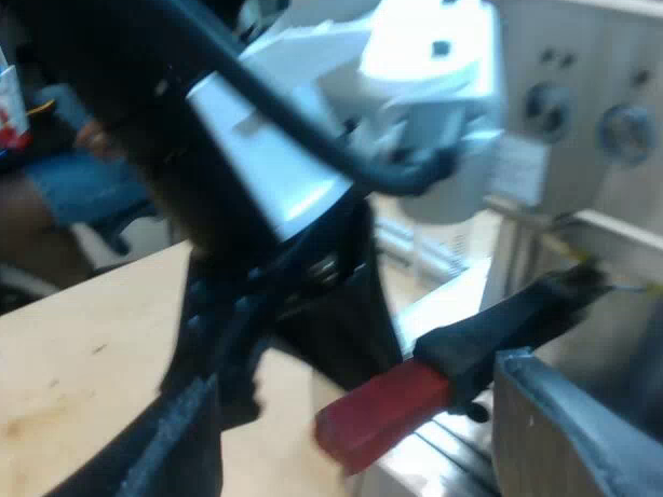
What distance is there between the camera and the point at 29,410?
498 millimetres

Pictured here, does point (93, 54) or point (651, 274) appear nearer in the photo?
point (93, 54)

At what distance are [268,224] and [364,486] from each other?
0.854 ft

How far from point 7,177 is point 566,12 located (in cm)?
112.1

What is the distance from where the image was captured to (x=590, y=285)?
29.2cm

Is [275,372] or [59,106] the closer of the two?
[275,372]

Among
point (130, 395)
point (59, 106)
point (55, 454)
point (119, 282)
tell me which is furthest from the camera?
point (59, 106)

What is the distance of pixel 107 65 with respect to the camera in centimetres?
16.7

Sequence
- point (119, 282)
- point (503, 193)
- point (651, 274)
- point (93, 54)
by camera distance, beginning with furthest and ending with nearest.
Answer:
point (119, 282) → point (503, 193) → point (651, 274) → point (93, 54)

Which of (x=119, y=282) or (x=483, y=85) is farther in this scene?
(x=119, y=282)

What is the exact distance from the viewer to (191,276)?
20.7 centimetres

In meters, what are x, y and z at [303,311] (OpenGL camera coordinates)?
(-0.009, -0.020, -0.211)

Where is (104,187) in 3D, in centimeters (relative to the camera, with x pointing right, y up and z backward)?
(-40.9, 11.1, -120.7)

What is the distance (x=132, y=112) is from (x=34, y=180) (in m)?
1.082

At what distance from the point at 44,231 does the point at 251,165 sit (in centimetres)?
112.0

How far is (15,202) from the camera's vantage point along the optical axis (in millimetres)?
1148

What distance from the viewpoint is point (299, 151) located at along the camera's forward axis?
7.42 inches

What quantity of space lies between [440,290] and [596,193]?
29.1 cm

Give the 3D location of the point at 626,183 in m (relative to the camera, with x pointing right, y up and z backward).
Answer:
(0.102, 0.022, -0.228)

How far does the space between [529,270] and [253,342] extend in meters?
0.274

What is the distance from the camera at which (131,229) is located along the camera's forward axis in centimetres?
127.7

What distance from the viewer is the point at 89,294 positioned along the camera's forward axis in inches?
24.50

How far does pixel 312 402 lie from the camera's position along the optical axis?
0.474 meters
